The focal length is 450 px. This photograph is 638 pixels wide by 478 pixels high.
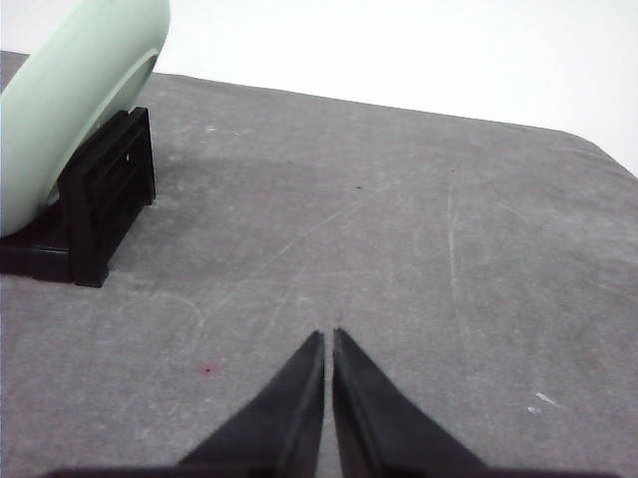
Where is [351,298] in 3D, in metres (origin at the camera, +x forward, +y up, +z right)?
(0.308, -0.042, 0.016)

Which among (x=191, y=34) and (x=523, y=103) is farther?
(x=523, y=103)

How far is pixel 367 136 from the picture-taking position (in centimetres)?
56.6

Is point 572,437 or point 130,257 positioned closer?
point 572,437

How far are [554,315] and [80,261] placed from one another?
31.9 cm

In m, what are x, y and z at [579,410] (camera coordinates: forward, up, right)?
(0.257, -0.098, 0.143)

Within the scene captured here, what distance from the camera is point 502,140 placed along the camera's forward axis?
627 millimetres

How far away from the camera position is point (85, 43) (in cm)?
20.3

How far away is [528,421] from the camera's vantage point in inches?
9.68

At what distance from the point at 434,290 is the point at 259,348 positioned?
137 mm

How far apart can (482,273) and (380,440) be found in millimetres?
305

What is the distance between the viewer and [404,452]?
0.069m

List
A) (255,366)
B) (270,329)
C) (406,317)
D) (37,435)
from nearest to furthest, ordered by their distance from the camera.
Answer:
(37,435) → (255,366) → (270,329) → (406,317)

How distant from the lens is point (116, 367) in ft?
0.776

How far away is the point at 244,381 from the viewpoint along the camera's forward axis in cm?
24.1

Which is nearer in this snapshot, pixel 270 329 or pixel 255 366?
pixel 255 366

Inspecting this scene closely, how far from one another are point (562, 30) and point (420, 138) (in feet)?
0.855

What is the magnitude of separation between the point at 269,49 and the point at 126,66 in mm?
449

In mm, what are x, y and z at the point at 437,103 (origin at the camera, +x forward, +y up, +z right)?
(682, 203, 165)

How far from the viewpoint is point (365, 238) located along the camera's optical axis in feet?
1.223

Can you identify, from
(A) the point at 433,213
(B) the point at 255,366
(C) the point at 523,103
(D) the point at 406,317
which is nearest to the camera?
(B) the point at 255,366

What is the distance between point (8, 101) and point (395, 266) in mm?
256

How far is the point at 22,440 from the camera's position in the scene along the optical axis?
0.649 feet
